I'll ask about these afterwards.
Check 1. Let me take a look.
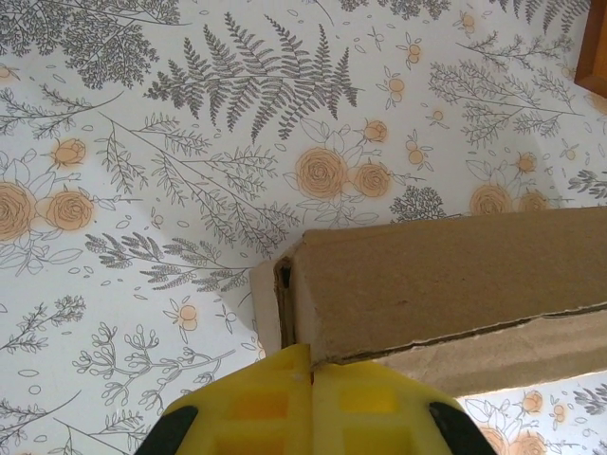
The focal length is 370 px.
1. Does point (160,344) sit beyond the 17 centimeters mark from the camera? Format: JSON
{"value": true}
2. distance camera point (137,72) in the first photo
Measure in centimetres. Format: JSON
{"value_cm": 26.1}
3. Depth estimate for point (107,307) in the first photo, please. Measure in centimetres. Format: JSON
{"value_cm": 24.4}
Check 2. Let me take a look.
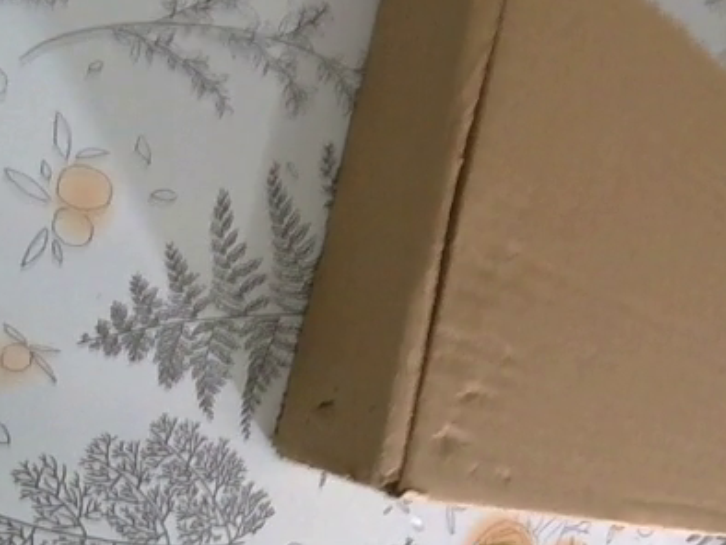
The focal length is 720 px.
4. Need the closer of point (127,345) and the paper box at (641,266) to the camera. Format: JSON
{"value": "point (127,345)"}
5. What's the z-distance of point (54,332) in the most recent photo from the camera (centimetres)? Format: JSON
{"value_cm": 17.4}
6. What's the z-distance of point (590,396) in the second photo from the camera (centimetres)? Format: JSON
{"value_cm": 20.5}
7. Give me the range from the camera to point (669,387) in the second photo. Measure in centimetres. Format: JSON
{"value_cm": 22.8}
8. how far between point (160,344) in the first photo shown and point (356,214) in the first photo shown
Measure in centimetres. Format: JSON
{"value_cm": 16.6}
